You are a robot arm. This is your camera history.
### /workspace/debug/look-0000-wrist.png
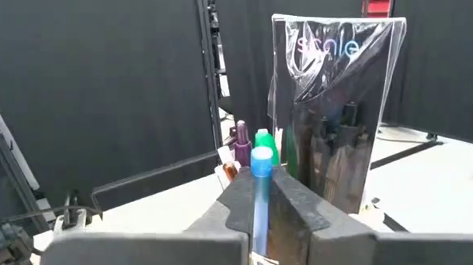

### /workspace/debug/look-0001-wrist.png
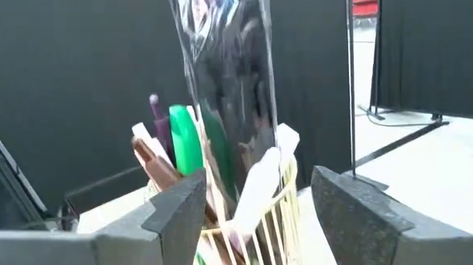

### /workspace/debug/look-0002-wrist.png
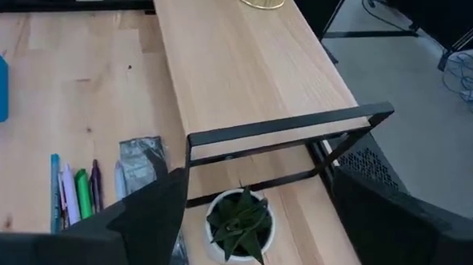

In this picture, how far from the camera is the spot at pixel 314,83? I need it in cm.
29.6

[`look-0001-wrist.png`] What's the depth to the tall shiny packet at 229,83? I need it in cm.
11.4

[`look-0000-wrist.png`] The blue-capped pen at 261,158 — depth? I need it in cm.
10.0

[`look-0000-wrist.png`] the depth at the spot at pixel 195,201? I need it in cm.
30.5

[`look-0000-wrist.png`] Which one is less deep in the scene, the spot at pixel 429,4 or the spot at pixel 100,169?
spot at pixel 100,169

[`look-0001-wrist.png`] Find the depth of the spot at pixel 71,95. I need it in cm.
100.8

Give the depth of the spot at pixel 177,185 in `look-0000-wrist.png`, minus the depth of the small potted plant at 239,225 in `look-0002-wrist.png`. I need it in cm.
7.4

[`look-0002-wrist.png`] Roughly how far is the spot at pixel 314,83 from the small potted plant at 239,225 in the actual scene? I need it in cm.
17.6

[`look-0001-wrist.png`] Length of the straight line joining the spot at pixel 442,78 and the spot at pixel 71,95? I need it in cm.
243.4

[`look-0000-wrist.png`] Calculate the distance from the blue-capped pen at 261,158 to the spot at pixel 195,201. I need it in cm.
22.5

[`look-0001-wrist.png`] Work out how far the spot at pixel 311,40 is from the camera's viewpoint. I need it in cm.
130.8

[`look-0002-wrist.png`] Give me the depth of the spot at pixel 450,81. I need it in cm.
202.0

